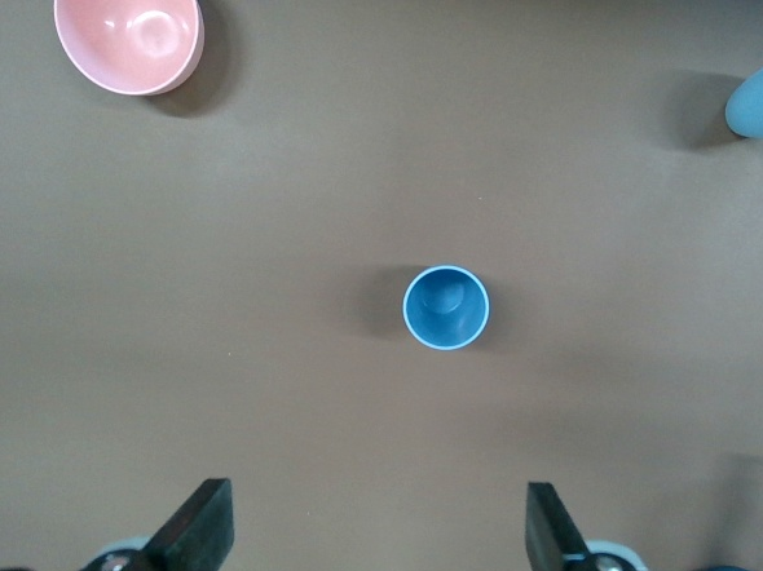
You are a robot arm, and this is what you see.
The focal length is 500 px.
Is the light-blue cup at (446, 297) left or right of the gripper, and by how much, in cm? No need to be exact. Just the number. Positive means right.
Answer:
5
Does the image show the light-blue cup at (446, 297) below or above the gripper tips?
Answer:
above
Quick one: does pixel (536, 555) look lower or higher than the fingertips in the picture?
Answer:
lower
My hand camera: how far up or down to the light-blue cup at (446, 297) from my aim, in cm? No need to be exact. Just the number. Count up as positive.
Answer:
3
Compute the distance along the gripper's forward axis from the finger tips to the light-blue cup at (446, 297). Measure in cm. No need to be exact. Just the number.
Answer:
40
